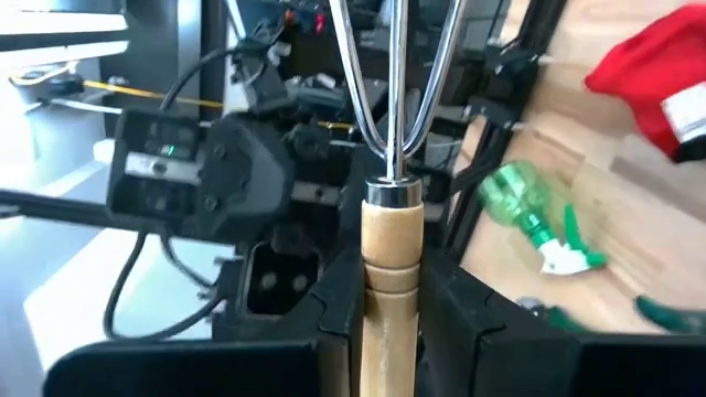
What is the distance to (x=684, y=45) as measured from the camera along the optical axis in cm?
30.0

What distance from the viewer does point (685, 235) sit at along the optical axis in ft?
1.042

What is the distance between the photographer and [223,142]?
0.574 ft

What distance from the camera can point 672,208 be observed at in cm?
33.3

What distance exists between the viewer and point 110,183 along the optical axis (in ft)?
0.561

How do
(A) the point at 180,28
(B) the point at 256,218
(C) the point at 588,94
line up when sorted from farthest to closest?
(A) the point at 180,28 > (C) the point at 588,94 > (B) the point at 256,218

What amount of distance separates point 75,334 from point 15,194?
3011mm

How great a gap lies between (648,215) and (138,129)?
44.1 cm

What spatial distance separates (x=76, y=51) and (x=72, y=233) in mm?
1843

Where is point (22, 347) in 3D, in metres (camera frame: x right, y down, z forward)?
(-2.628, 1.159, 2.756)

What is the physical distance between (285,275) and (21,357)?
382.8 centimetres

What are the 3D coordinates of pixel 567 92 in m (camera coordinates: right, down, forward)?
(0.294, -0.152, 0.502)

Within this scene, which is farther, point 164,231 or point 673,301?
point 673,301

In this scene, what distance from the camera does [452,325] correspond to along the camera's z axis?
0.069 m

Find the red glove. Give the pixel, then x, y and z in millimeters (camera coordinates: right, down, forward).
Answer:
(651,77), at (256, -107, 310)

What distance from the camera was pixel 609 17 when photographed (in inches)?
17.56

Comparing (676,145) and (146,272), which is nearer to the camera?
(676,145)

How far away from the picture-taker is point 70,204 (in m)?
0.621
